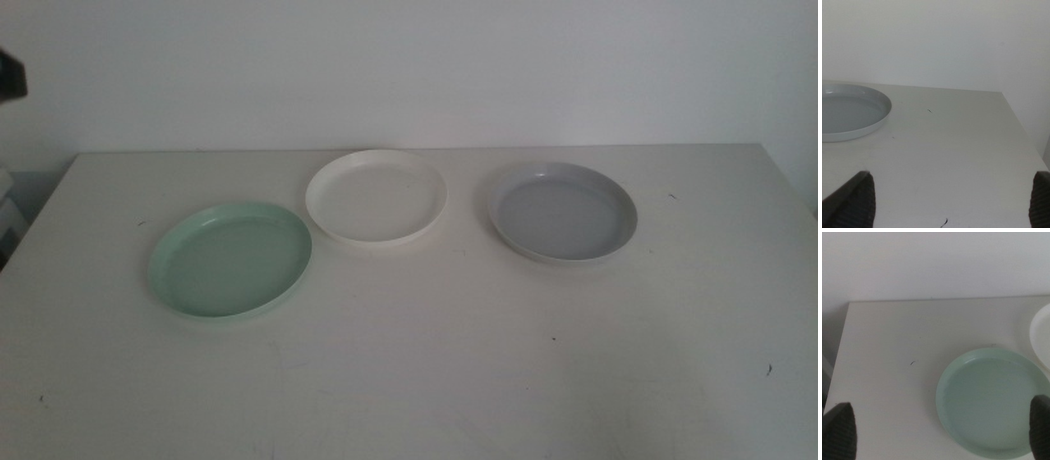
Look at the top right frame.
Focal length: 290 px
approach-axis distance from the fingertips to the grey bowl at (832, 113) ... 365 mm
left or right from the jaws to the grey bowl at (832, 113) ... left
